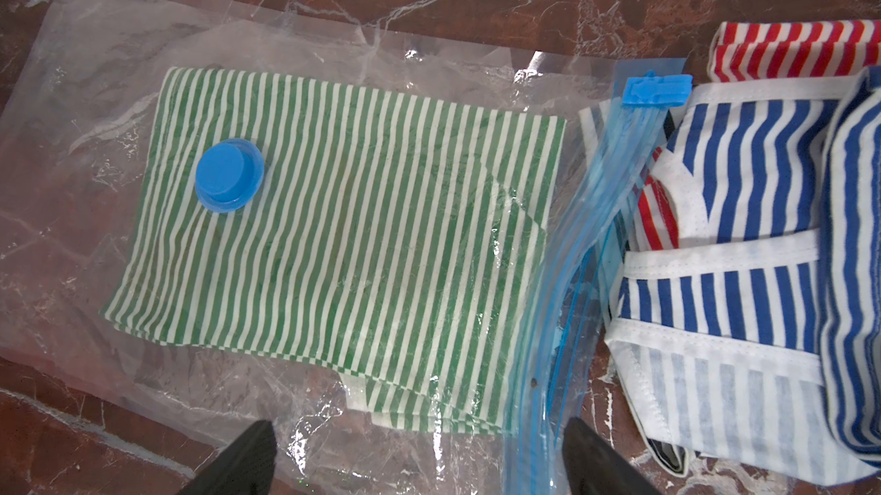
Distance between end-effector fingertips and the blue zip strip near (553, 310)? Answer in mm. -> 135 millimetres
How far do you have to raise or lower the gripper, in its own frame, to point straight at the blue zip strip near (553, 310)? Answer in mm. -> 32 millimetres down
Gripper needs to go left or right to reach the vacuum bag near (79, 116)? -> Left
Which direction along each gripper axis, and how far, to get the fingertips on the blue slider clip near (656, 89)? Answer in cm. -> 13.3 centimetres to the right, 8.3 centimetres up, 13.5 centimetres forward
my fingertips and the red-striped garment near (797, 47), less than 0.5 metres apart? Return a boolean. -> True
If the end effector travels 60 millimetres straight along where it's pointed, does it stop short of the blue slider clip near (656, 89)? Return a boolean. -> True
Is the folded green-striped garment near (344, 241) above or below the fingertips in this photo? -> Above
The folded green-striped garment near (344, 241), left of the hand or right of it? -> Left
